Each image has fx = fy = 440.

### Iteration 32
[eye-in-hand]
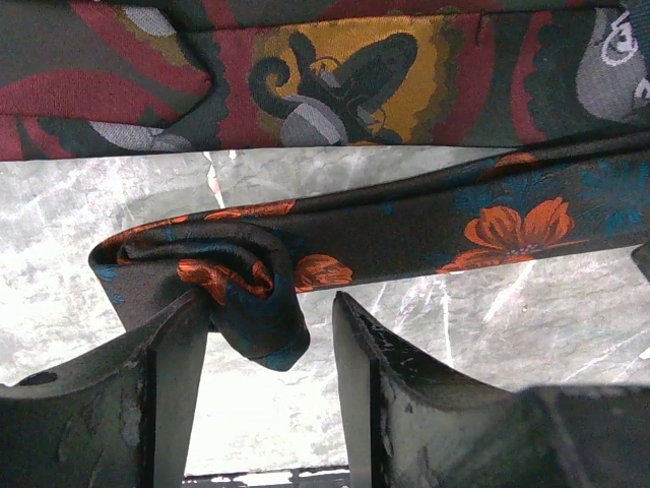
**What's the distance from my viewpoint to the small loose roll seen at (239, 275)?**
Close to 136 millimeters.

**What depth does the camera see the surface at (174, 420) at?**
I'd estimate 101 millimeters.


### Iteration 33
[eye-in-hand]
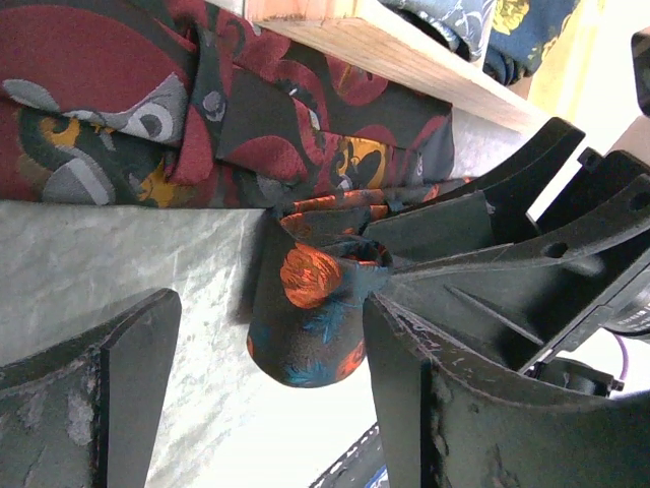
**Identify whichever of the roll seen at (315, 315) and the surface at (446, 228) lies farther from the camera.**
That's the surface at (446, 228).

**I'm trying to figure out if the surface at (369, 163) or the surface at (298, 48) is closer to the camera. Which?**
The surface at (298, 48).

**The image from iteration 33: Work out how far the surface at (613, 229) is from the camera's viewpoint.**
The camera is 180 millimeters from the surface at (613, 229).

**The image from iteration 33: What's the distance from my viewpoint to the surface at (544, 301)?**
That's 201 millimeters.


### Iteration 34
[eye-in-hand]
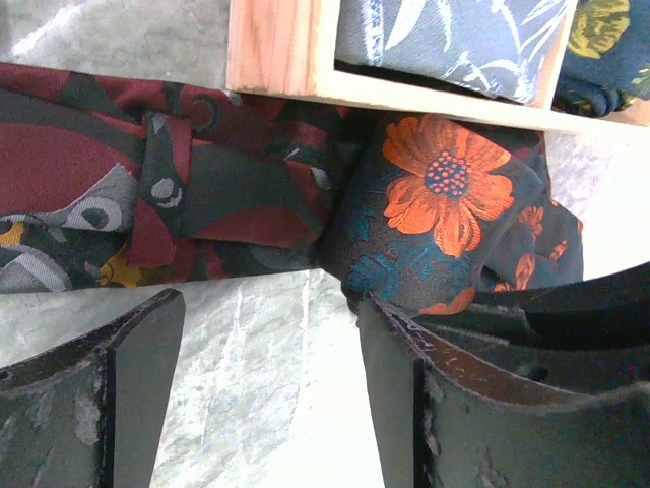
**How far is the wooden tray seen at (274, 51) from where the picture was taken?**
I'd say 120 millimeters.


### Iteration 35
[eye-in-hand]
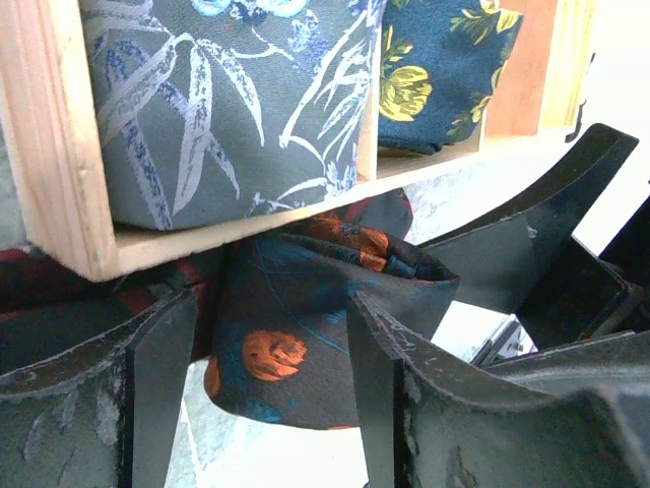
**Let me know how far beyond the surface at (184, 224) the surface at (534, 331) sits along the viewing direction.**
Roughly 118 millimeters farther from the camera.

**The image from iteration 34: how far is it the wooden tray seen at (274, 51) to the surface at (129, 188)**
Around 56 millimeters, point to point.

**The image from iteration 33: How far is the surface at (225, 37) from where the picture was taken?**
140 millimeters, roughly.

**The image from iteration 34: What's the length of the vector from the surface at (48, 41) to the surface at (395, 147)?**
~115 millimeters

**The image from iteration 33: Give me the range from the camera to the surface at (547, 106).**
That's 397 millimeters.

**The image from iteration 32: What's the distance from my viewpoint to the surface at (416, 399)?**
Roughly 61 millimeters from the viewpoint.

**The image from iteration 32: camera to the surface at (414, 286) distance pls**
Close to 179 millimeters.

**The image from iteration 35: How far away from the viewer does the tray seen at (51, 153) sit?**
Around 94 millimeters.

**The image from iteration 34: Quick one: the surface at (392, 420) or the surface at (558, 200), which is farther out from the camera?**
It's the surface at (558, 200).

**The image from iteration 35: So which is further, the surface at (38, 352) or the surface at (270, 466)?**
The surface at (270, 466) is the more distant one.

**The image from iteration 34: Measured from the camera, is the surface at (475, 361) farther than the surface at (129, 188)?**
No.

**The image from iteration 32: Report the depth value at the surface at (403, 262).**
I'd say 153 millimeters.

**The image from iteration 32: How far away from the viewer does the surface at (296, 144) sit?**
Around 137 millimeters.

